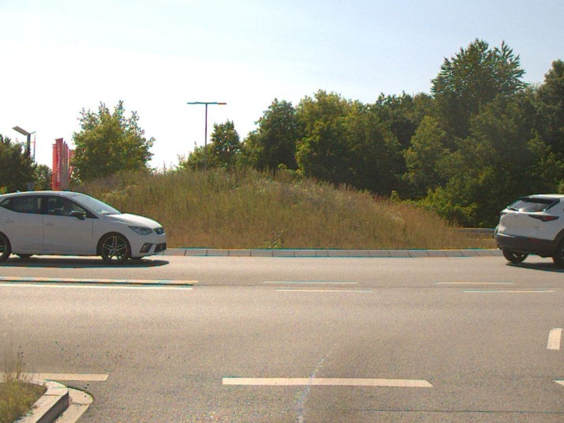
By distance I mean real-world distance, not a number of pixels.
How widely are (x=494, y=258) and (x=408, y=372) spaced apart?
14.1 meters

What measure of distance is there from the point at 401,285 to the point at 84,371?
8144 mm

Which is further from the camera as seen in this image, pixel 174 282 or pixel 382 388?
pixel 174 282

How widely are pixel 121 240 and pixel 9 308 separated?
7.26m

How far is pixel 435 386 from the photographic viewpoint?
22.6ft

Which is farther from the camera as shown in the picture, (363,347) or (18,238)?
(18,238)

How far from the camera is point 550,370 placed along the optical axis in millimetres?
7563

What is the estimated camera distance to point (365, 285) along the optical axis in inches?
571

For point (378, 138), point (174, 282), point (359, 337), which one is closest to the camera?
point (359, 337)

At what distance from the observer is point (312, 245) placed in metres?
25.3

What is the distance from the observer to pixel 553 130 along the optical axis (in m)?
69.9

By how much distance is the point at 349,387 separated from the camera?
6.79 meters

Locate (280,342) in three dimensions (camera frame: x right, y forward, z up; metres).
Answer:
(-0.01, 8.74, -1.21)

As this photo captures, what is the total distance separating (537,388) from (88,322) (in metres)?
5.03

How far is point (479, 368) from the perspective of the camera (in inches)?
303

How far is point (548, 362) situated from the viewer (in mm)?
7969

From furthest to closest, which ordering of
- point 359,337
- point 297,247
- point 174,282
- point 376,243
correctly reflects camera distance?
1. point 376,243
2. point 297,247
3. point 174,282
4. point 359,337

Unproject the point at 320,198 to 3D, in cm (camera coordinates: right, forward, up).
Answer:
(125, 2934, 41)

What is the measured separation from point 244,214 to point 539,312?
17671 mm

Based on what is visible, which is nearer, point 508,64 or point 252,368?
point 252,368

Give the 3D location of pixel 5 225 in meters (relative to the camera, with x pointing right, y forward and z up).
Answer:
(-5.69, 18.40, -0.27)

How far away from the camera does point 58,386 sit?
650 cm

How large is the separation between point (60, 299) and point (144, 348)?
13.3ft
